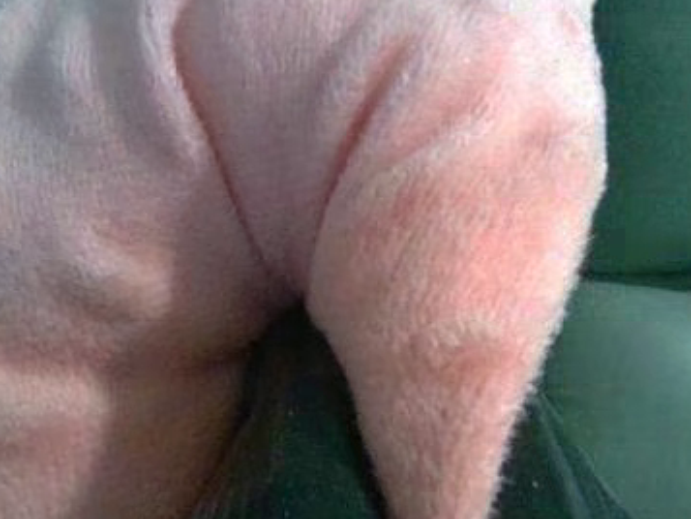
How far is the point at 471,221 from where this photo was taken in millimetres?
66

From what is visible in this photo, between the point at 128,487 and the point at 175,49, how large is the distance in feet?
0.160

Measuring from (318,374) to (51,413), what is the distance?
3.1cm

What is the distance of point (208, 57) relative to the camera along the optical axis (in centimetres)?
8.5

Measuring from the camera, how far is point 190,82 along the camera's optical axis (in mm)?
86

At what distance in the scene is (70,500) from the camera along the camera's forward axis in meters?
0.082

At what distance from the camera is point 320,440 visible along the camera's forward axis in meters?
0.063

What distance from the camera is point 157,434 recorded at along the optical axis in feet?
0.283

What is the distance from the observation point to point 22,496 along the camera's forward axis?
80 millimetres

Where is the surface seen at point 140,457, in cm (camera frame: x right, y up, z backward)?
(-2.3, -2.2, -8.5)

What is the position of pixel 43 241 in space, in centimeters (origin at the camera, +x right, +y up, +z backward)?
(-3.3, 0.2, -8.3)

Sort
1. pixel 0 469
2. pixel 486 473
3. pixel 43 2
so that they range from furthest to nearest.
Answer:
pixel 43 2, pixel 0 469, pixel 486 473

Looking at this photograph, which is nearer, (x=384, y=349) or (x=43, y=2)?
(x=384, y=349)

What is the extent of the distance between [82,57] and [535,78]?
0.170 ft

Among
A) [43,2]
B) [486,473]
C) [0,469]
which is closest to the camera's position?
[486,473]

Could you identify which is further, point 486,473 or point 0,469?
point 0,469

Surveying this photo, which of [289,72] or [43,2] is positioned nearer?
[289,72]

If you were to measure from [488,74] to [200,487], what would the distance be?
55 millimetres

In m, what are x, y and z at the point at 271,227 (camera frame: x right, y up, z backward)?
(-0.008, 0.003, -0.084)

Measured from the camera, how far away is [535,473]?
6.1 centimetres

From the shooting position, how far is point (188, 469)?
0.087 meters

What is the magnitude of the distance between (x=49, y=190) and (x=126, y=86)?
14mm
